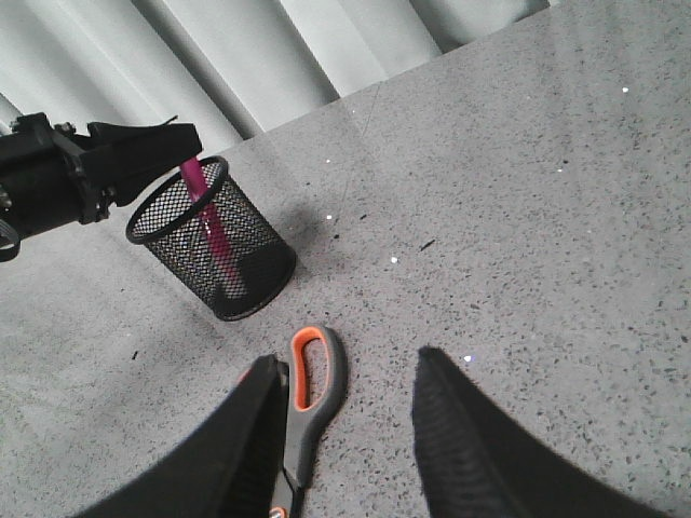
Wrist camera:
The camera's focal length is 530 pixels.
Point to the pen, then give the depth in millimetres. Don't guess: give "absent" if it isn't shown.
(209, 226), 374 millimetres
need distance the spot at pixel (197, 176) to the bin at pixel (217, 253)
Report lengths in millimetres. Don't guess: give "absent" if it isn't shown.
They're about 57 millimetres apart.
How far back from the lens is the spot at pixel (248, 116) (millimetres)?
692 millimetres, roughly.
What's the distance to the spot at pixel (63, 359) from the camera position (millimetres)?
Maybe 514 millimetres.
